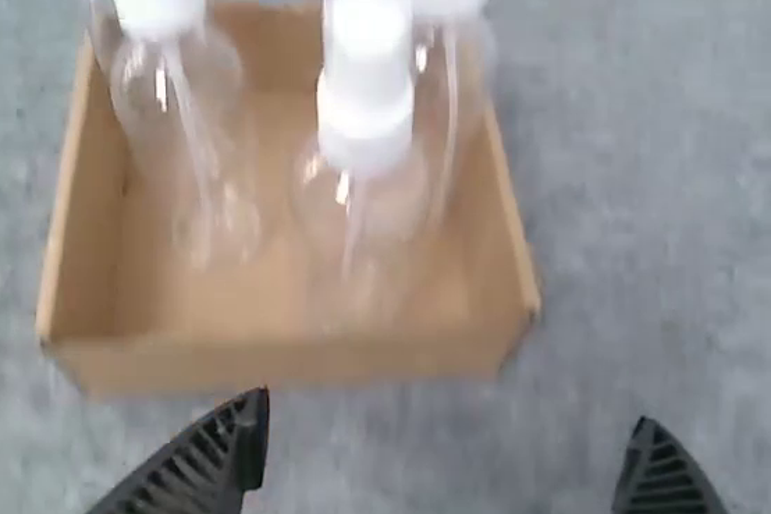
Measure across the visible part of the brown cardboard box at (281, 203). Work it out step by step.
Real size ≈ 15.1 cm
Edges: (272, 9), (291, 382)
Apparent size = √((291 − 272)² + (382 − 9)²) = 373 px
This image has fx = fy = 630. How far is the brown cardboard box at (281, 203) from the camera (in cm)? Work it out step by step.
Depth = focal length × real size / apparent size = 630 × 15.1 / 373 = 25.5 cm
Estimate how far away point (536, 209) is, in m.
0.27
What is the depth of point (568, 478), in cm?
21.7
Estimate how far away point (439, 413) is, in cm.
22.8
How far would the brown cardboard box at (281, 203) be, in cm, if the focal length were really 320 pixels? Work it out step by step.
Depth = focal length × real size / apparent size = 320 × 15.1 / 373 = 13.0 cm
